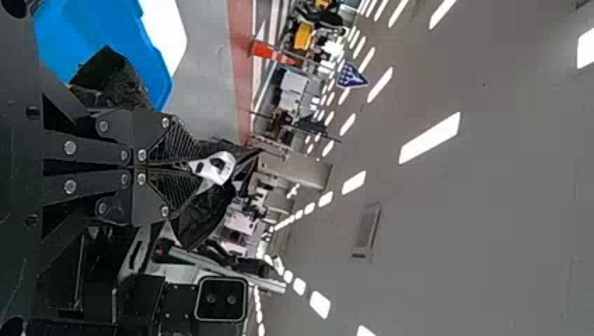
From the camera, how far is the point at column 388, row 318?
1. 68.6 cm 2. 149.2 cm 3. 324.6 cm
3

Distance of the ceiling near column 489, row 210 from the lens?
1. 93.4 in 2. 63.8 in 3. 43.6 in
1

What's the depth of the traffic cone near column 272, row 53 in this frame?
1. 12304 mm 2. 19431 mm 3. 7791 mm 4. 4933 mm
4

